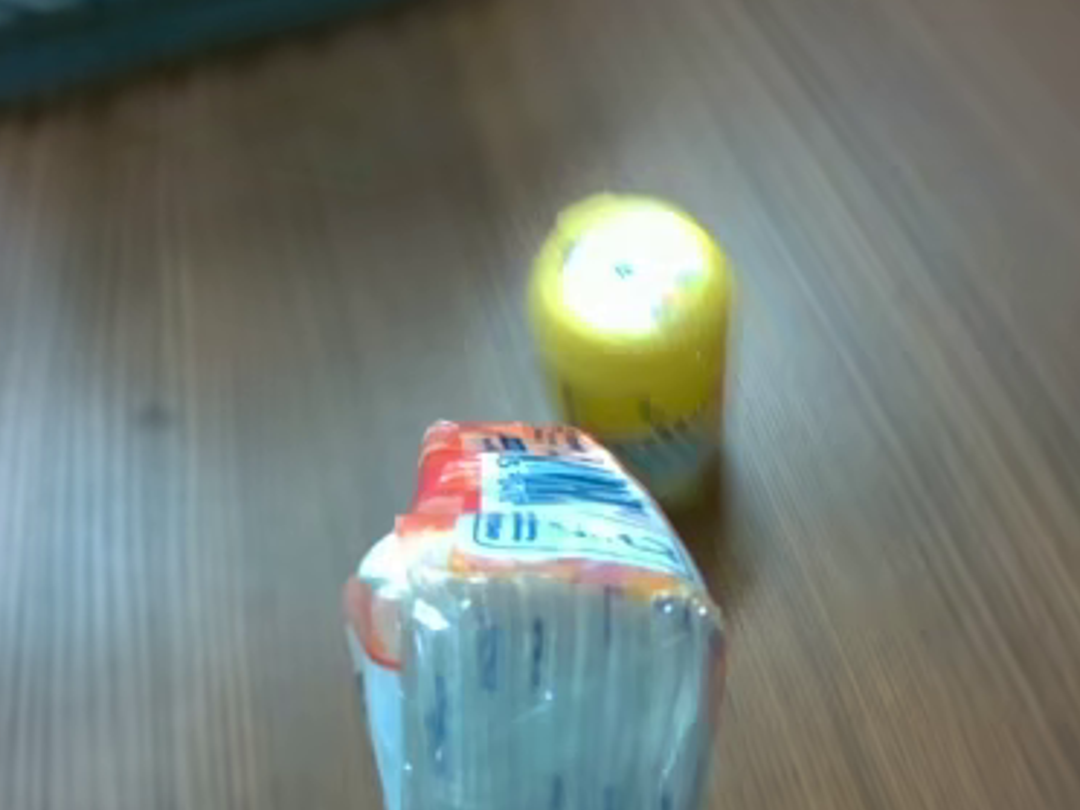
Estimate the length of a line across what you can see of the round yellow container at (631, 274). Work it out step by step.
True size ≈ 5.1 cm
Opposite edges: (539, 341), (724, 356)
Size in pixels = √((724 - 539)² + (356 - 341)²) = 186 px
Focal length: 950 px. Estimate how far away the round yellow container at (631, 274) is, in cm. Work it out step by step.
Distance from the camera = focal length × true size / size in pixels = 950 × 5.1 / 186 = 26.0 cm
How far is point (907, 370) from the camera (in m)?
0.34
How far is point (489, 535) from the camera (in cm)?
7.3
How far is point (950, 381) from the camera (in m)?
0.33
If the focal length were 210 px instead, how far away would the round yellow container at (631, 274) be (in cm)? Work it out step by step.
Distance from the camera = focal length × true size / size in pixels = 210 × 5.1 / 186 = 5.8 cm
